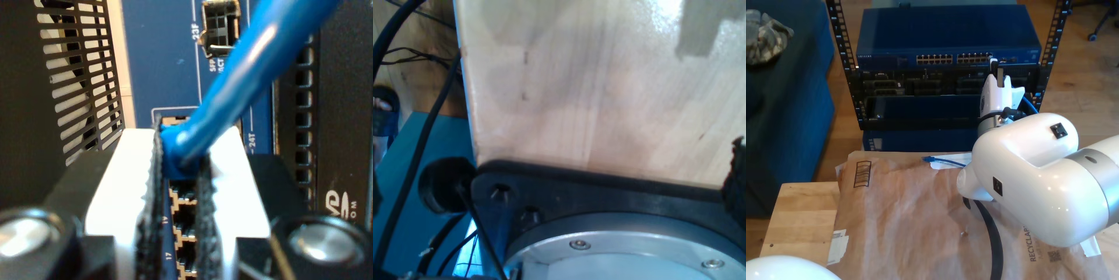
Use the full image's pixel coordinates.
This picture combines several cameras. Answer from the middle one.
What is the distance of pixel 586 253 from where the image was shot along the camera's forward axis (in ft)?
0.472

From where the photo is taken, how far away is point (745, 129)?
0.357 ft

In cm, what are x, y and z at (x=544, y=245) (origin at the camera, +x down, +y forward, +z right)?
(4.2, 14.5, -0.5)

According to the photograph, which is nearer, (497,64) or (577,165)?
(497,64)

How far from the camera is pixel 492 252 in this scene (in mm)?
143

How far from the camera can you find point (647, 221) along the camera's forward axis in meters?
0.133

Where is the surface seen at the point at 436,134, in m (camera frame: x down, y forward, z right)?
(-0.024, 1.073, -0.365)

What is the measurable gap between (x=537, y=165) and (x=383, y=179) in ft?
2.998

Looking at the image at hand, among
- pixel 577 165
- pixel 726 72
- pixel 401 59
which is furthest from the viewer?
pixel 401 59

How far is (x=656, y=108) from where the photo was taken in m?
0.107

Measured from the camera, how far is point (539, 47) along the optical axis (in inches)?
3.85

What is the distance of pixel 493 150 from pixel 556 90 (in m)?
0.037

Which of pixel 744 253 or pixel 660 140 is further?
pixel 744 253

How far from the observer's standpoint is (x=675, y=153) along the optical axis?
0.393 feet

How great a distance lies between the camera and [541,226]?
0.144 m

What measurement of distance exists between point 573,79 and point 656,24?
2.7 cm

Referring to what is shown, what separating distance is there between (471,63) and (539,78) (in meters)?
0.020
